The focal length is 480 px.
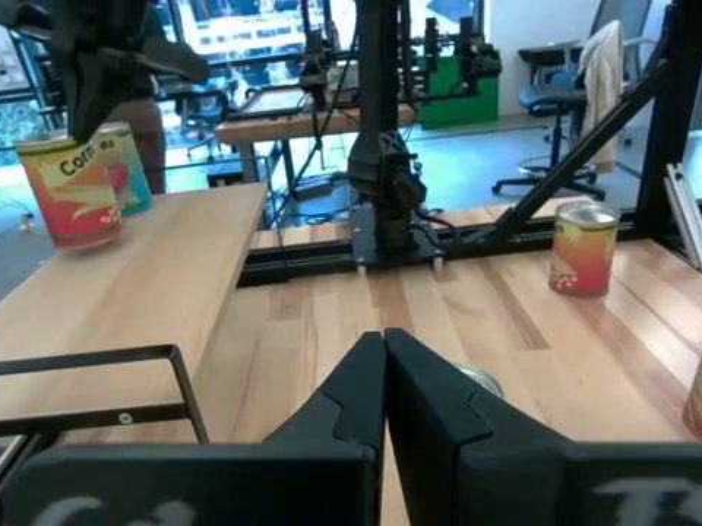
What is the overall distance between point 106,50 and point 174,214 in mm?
187

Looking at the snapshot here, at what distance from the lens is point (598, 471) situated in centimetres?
3.6

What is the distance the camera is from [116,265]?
1.359ft

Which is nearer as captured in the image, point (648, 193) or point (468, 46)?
point (648, 193)

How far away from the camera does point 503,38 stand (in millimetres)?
4566

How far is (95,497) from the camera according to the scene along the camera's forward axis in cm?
3.6

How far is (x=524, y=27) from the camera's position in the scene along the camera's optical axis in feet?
14.827

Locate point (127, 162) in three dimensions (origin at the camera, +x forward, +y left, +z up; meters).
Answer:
(0.511, 0.245, 0.110)

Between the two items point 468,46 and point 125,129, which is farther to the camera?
point 468,46

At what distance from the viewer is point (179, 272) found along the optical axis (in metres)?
0.393

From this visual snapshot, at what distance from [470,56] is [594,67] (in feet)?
4.454

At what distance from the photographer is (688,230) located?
62.5 cm

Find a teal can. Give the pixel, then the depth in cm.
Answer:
[130, 158], 51.4 cm

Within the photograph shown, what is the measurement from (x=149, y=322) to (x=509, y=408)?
1.007 ft

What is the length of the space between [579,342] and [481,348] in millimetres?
102

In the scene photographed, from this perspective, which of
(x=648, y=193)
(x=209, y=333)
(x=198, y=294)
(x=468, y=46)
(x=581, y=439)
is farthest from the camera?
(x=468, y=46)

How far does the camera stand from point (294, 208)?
9.266ft

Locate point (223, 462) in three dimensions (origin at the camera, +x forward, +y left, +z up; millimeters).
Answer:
(35, 10, -15)
